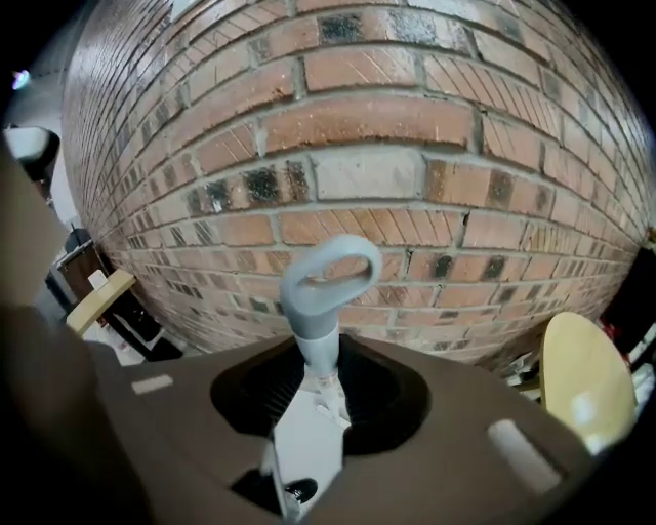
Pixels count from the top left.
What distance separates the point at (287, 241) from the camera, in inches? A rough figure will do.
Maybe 9 in.

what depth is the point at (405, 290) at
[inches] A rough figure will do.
9 in from the camera.

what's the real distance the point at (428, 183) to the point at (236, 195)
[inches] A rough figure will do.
That's roughly 10 in.

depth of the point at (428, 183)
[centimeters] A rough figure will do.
Looks like 14 cm.

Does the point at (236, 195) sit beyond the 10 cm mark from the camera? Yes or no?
Yes

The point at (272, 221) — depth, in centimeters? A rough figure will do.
About 21 cm from the camera.

